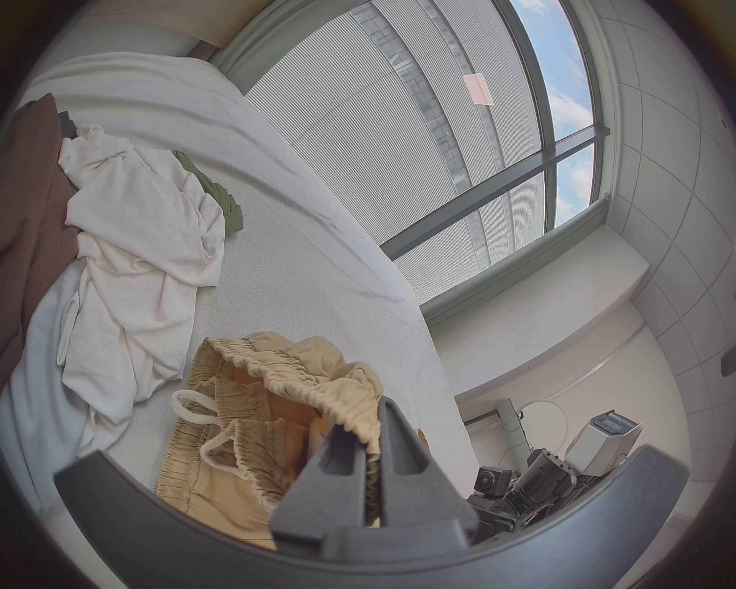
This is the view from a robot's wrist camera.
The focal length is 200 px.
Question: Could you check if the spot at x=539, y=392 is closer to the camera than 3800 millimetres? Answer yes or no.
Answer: Yes.

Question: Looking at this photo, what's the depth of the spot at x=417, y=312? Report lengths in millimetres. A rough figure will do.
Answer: I'd say 1318 millimetres.

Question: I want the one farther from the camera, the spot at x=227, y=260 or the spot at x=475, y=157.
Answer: The spot at x=475, y=157 is the farther one.

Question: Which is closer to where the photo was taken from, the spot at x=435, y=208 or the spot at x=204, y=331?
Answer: That's the spot at x=204, y=331.

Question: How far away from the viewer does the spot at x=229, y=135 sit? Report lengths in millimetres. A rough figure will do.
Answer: 348 millimetres, roughly.

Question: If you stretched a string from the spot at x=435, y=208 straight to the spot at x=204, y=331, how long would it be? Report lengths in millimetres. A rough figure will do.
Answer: approx 1518 millimetres

